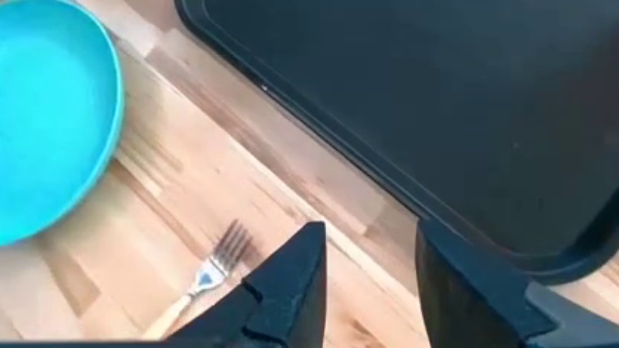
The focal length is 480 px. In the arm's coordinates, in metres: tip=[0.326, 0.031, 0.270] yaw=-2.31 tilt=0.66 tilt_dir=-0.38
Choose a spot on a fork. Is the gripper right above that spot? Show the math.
Fork: at (218, 267)
Where the gripper would land: (440, 269)
Offset right in the image ≈ -0.187 m
Offset up in the image ≈ 0.002 m
Image right, in the arm's axes = (cos(yaw), sin(yaw)) = (cos(-2.31), sin(-2.31)) = (-0.674, -0.739)
Image up, in the arm's axes = (-sin(yaw), cos(yaw)) = (0.739, -0.674)
Move = offset right * image right + offset up * image up = -0.187 * (-0.674, -0.739) + 0.002 * (0.739, -0.674) = (0.128, 0.137) m
Goal = tip + move = (0.326, 0.031) + (0.128, 0.137) = (0.454, 0.168) m
Length of the move = sqrt(0.128^2 + 0.137^2) = 0.187 m
Lined up (within 0.02 m)? 0.187 >= 0.02, so no
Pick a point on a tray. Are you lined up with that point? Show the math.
Tray: at (425, 11)
Where the gripper would land: (440, 269)
Offset right in the image ≈ -0.001 m
Offset up in the image ≈ 0.224 m
Image right, in the arm's axes = (cos(yaw), sin(yaw)) = (cos(-2.31), sin(-2.31)) = (-0.674, -0.739)
Image up, in the arm's axes = (-sin(yaw), cos(yaw)) = (0.739, -0.674)
Move = offset right * image right + offset up * image up = -0.001 * (-0.674, -0.739) + 0.224 * (0.739, -0.674) = (0.166, -0.150) m
Goal = tip + move = (0.326, 0.031) + (0.166, -0.150) = (0.492, -0.119) m
Length of the move = sqrt(0.166^2 + (-0.150)^2) = 0.224 m
Lined up (within 0.02 m)? 0.224 >= 0.02, so no
